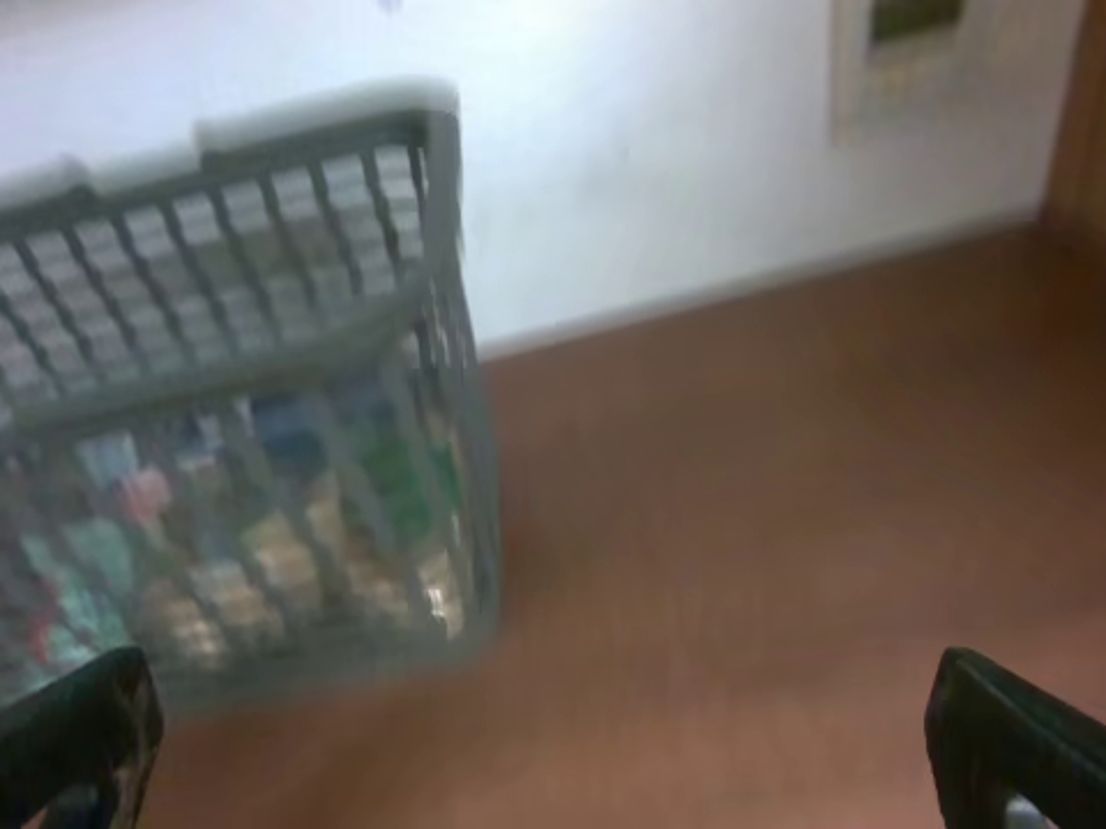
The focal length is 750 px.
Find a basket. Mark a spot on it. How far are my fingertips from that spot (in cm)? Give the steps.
Where the fingertips would meet: at (547, 686), depth ≈ 9.5 cm
Basket: at (157, 440), depth ≈ 33.3 cm
Ahead = object depth − fingertip depth = 33.3 − 9.5 = 23.8 cm
Right of the fingertips ≈ -17.5 cm
Down from the fingertips ≈ -2.2 cm
Total distance = √(ahead² + right² + down²) = √(23.8² + (-17.5)² + (-2.2)²) = 29.6 cm
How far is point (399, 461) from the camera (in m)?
0.359
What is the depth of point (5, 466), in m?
0.327
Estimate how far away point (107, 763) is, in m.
0.084
